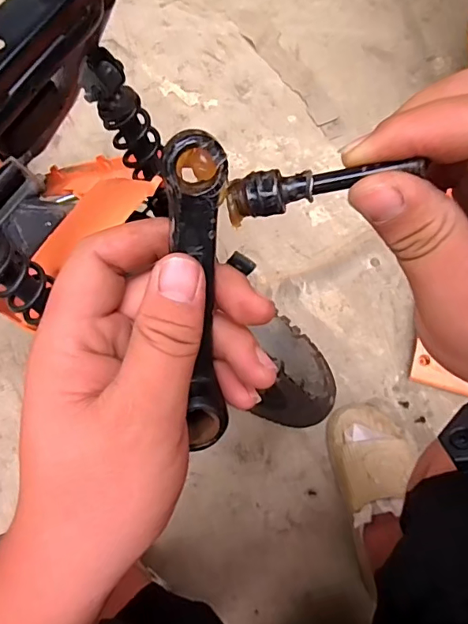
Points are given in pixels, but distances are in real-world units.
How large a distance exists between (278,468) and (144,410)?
0.695 m

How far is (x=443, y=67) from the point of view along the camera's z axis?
3.787 ft

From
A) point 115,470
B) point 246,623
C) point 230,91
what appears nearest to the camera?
point 115,470

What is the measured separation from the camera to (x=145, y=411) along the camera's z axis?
0.521 ft

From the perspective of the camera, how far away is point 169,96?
108.8 centimetres

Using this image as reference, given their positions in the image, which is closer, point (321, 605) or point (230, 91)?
point (321, 605)

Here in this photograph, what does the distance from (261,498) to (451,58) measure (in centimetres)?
109.0

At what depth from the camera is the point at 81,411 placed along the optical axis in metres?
0.159

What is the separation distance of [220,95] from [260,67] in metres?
0.128

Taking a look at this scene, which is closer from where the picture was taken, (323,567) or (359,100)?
(323,567)

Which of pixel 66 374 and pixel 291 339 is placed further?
pixel 291 339

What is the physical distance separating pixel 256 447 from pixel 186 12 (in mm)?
1084

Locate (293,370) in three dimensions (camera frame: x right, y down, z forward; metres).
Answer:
(0.060, 0.060, 0.509)

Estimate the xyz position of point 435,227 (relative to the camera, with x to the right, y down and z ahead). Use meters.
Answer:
(0.064, -0.027, 0.158)

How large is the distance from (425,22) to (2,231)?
1160 millimetres

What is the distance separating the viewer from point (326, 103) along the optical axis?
1090 mm

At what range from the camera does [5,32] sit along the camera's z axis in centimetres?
28.6

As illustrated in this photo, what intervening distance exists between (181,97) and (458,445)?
1039 millimetres

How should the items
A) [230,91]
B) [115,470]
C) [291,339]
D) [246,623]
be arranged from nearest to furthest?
[115,470] → [291,339] → [246,623] → [230,91]

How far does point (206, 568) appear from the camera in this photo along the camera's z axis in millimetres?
749

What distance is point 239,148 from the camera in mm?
1040

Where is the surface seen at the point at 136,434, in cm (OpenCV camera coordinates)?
(-3.2, 4.0, 15.7)

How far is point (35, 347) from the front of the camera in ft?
0.561
